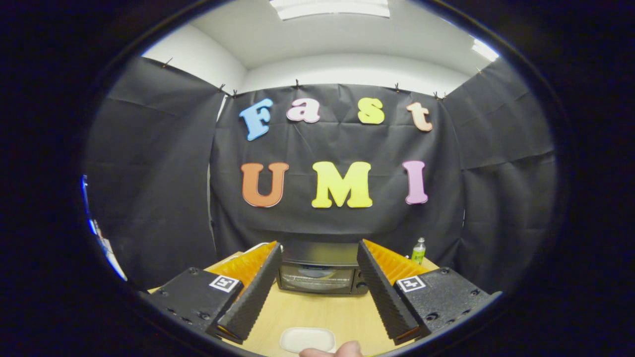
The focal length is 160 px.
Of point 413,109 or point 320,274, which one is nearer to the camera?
point 320,274

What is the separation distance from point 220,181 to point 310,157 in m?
0.641

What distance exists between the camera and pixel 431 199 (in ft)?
2.759

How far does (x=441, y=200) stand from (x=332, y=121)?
3.115 feet

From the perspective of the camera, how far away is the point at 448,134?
0.852 m

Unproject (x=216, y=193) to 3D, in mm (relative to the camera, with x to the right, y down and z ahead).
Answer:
(-724, 93, 913)

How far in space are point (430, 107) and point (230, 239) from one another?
1885 millimetres

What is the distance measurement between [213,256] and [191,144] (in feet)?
2.998

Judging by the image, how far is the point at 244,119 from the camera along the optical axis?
1.033 meters

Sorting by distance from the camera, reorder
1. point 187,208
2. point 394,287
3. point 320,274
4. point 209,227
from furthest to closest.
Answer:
point 209,227, point 187,208, point 320,274, point 394,287

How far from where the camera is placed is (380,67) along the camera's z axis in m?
1.124

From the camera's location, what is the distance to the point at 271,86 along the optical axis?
46.21 inches

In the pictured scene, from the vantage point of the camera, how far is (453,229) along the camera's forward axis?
74.3cm

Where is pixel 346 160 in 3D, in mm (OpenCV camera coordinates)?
(146, -146, 962)

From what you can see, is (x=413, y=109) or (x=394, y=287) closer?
(x=394, y=287)

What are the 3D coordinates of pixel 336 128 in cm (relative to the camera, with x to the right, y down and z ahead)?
(9.1, -39.3, 98.8)

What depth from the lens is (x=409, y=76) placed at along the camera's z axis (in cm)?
106.4

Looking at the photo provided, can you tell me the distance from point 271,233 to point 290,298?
1.663 feet

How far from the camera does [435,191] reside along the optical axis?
84.5 centimetres

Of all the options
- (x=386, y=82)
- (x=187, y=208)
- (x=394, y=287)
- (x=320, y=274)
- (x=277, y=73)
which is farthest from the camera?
(x=277, y=73)

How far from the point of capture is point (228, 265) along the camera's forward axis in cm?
8.5

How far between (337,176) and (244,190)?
587mm
